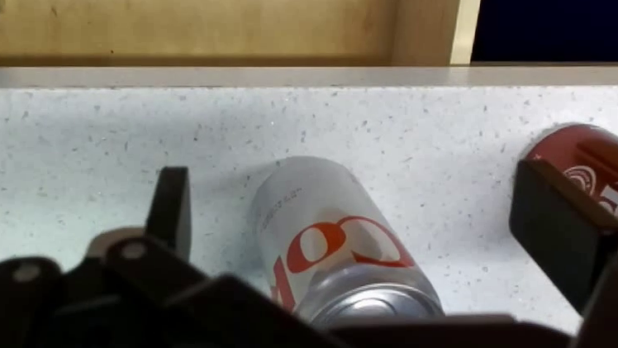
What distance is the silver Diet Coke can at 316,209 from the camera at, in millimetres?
247 mm
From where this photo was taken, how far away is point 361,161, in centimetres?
30.6 cm
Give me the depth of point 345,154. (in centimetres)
30.2 cm
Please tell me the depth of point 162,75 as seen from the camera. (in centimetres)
28.6 cm
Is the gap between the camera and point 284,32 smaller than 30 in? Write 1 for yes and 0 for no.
1
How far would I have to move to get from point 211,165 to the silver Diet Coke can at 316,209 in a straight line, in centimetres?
6.7 cm
